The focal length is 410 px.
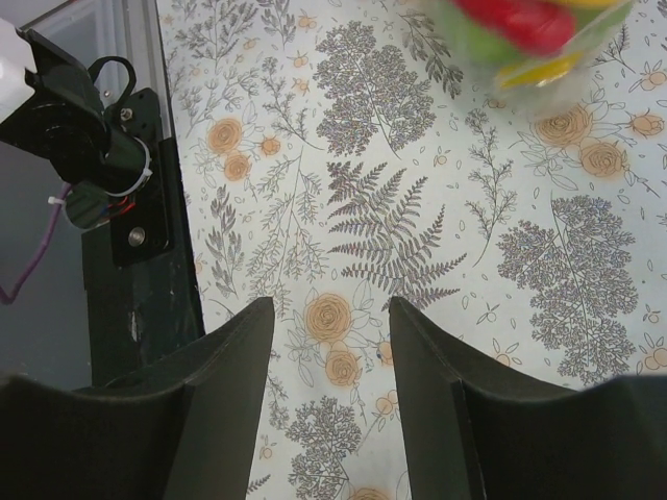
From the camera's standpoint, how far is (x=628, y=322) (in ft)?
0.883

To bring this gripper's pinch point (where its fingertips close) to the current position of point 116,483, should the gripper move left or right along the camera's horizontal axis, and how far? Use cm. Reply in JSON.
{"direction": "left", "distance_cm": 2.6}

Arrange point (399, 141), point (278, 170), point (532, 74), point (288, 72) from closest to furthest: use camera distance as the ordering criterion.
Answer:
point (532, 74) → point (399, 141) → point (278, 170) → point (288, 72)

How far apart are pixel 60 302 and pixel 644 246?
526 mm

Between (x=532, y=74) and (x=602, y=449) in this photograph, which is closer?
(x=602, y=449)

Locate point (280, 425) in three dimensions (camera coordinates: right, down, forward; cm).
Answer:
(-4.2, 13.6, 32.4)

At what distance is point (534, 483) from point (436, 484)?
3.9 centimetres

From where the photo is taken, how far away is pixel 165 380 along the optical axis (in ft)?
0.244

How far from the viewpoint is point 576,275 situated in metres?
0.285

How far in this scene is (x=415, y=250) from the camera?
12.78 inches

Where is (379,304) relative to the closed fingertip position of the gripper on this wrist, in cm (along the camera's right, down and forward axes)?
(3.8, 2.0, 17.4)

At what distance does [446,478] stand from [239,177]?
356 millimetres

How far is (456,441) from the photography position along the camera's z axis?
0.068 m

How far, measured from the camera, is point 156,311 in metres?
0.387

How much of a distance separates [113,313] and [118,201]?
0.116m

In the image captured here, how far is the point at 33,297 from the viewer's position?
443 millimetres

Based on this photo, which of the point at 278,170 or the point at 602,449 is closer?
the point at 602,449

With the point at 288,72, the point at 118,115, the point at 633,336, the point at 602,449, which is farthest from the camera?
the point at 118,115

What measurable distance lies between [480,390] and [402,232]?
0.883ft

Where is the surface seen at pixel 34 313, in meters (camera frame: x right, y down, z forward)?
(-0.322, 0.063, 0.436)

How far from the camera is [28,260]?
45.9 centimetres

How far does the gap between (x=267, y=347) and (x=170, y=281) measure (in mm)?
287

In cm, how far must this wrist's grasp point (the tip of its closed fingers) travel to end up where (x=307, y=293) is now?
19.6

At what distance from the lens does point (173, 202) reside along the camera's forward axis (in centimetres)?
41.7

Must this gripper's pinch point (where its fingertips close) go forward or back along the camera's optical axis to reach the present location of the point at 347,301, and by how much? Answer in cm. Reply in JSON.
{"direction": "forward", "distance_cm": 18.2}

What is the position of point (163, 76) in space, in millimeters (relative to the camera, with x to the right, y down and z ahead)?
(-196, -204, 465)

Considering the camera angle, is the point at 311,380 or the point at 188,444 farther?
the point at 311,380
